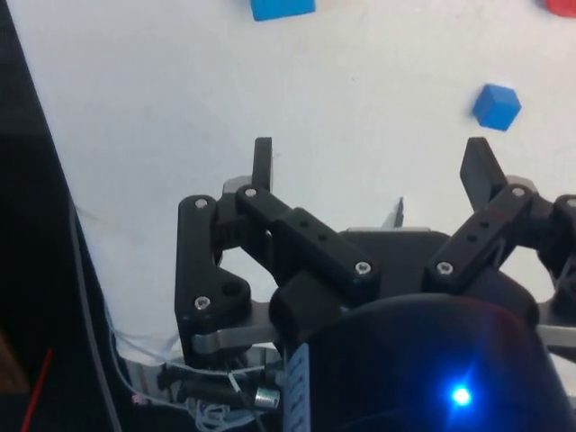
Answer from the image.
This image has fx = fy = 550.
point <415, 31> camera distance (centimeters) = 49.6
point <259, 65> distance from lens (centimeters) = 52.4
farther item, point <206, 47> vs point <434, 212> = point <434, 212>
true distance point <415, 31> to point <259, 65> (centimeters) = 14.6
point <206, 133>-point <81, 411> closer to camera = point <206, 133>
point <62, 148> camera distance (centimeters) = 60.2
